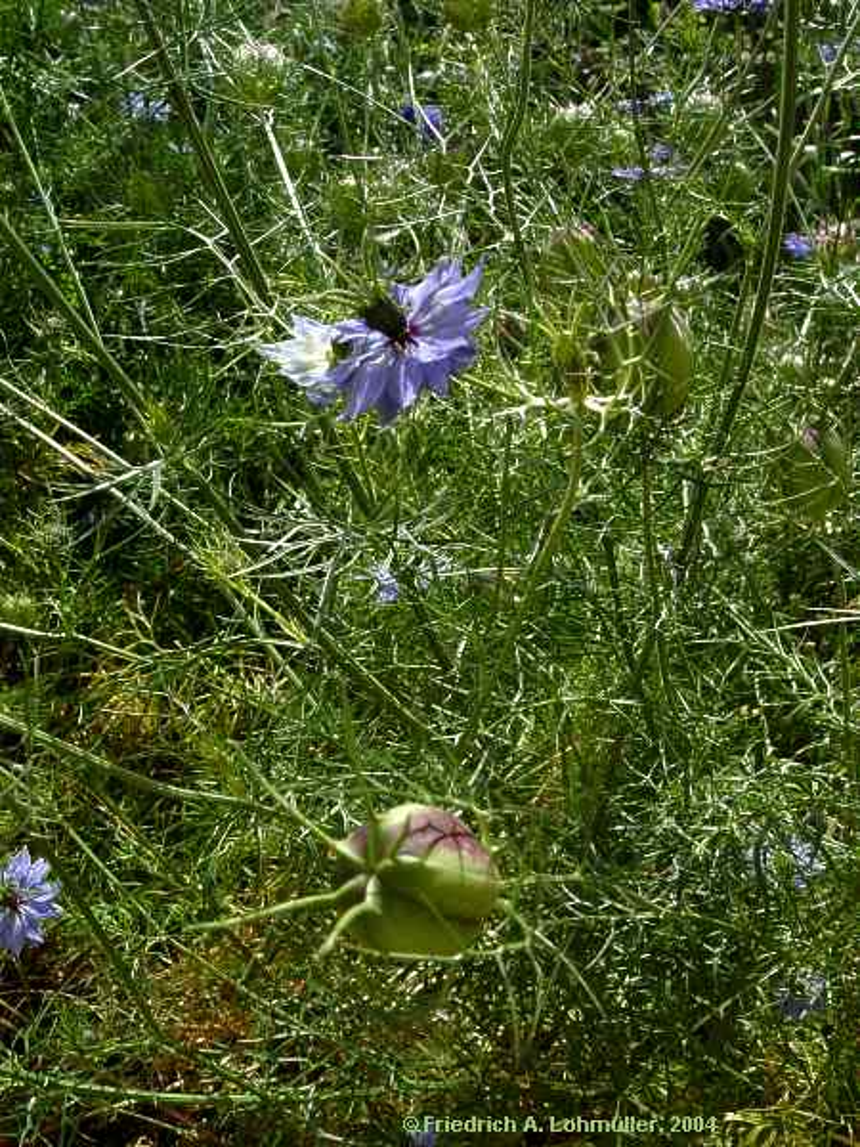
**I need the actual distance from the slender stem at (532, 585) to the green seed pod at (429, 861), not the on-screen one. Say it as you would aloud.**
sixty-one millimetres

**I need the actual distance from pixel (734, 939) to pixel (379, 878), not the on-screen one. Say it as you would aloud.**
one hundred sixty millimetres

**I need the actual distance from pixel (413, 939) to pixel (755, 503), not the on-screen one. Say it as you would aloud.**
one hundred ninety-nine millimetres

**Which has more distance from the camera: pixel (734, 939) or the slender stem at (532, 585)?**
pixel (734, 939)

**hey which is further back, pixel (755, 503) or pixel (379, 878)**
pixel (755, 503)

